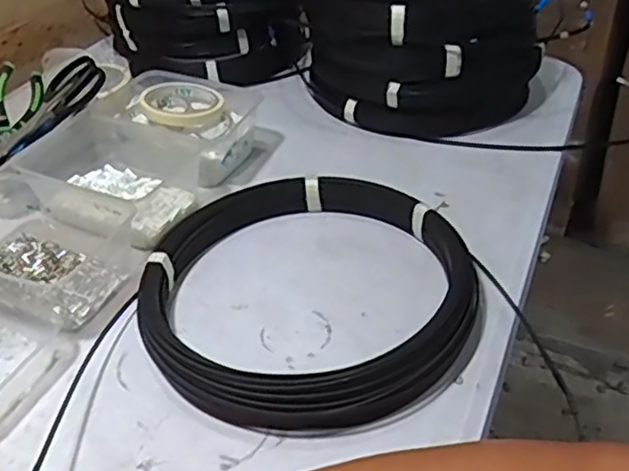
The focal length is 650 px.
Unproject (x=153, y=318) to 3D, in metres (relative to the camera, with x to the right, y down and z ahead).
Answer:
(-0.128, 0.066, 0.521)

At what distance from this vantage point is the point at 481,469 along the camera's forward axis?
367mm

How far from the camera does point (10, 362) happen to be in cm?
54.1

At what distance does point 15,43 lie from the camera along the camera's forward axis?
1.07m

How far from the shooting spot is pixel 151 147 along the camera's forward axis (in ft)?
2.36

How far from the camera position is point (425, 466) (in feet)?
1.24

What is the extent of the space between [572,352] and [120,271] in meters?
1.11

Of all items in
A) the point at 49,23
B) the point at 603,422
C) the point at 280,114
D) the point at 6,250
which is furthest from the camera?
the point at 603,422

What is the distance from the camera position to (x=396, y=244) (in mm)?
628

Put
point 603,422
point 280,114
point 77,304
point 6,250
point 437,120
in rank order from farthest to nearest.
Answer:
point 603,422
point 280,114
point 437,120
point 6,250
point 77,304

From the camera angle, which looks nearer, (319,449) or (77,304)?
(319,449)

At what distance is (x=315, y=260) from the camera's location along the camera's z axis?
2.048ft

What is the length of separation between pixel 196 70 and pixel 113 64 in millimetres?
120

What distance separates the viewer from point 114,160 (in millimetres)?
787

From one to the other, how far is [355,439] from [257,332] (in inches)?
5.17

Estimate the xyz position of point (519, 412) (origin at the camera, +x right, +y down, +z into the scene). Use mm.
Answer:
(418, 360, 1345)

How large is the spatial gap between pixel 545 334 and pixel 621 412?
0.23 metres

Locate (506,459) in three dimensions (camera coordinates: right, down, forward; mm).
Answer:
(108, 127, 374)

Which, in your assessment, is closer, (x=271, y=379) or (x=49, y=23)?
(x=271, y=379)

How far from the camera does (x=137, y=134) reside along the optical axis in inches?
28.25

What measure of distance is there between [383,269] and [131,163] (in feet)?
1.14

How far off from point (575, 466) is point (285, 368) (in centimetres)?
23.4

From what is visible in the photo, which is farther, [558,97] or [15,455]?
[558,97]
